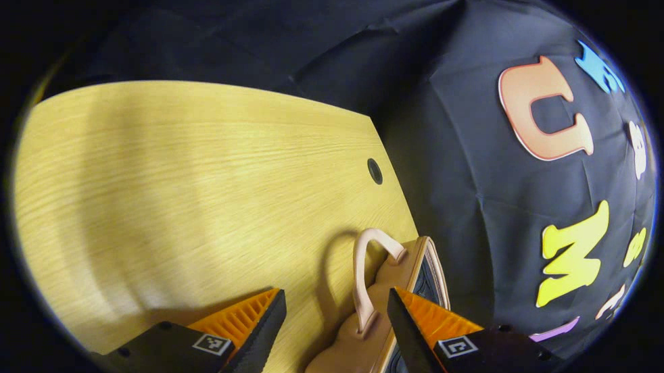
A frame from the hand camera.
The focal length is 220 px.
Which is farther out, the surface at [304, 167] or the surface at [187, 171]? Answer in a sentence.
Of the surface at [304, 167] and the surface at [187, 171], the one sitting further away is the surface at [304, 167].

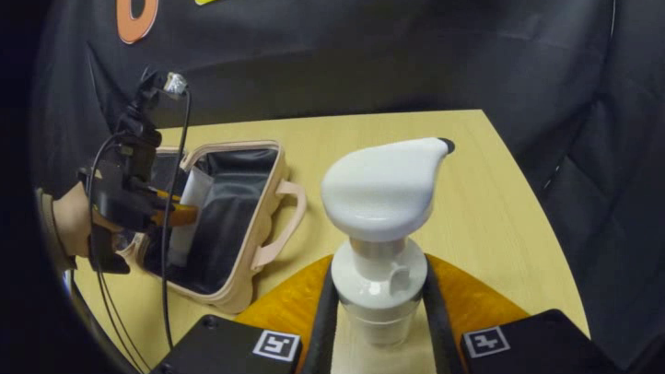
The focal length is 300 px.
Which is farther out, the surface at [464, 163] or the table near [489, 213]? Answer in a sentence.
Of the surface at [464, 163] and the table near [489, 213], the one sitting further away is the surface at [464, 163].

